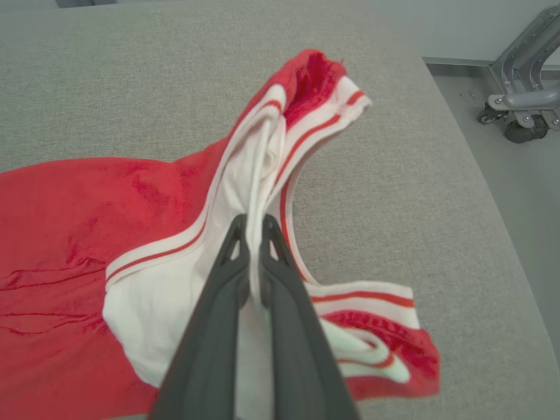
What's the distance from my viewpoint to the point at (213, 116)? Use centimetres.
23.4
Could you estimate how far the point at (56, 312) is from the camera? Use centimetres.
15.8
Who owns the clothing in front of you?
Can't tell from the photo.
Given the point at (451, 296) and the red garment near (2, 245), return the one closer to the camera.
red garment near (2, 245)
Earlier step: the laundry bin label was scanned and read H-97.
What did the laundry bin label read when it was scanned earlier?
The laundry bin label read H-97.
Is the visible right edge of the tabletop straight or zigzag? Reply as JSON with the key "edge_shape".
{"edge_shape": "straight"}
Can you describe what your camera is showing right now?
Dark gripper fingers are over a red and white garment with striped trim, lying on a grey table, with part of a wheeled base on the floor at the upper right.
